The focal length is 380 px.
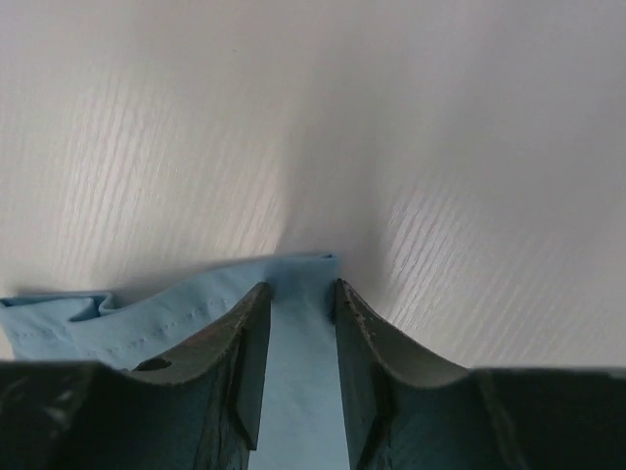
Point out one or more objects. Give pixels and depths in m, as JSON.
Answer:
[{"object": "sky-blue cloth", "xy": [298, 353], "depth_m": 0.160}]

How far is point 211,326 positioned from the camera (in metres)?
0.098

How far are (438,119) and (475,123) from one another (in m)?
0.013

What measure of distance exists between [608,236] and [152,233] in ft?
0.572

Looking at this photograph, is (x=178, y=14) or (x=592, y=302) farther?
(x=592, y=302)

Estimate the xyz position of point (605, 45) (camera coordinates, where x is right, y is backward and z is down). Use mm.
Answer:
(96, -124, -63)

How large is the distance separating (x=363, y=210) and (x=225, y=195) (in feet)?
0.170

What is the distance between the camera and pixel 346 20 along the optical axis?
0.126 metres

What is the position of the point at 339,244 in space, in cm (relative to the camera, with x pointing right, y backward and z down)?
(1.0, -14.6, 0.2)

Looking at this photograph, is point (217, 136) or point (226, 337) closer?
point (226, 337)

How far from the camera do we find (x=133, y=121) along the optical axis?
0.140m

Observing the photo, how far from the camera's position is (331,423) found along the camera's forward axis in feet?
0.557

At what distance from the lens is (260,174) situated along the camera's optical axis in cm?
14.0

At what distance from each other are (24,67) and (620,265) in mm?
234

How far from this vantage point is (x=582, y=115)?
0.428 feet

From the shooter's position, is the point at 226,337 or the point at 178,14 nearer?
the point at 226,337

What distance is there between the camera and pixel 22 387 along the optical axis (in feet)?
0.106

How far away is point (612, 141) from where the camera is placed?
0.132 meters
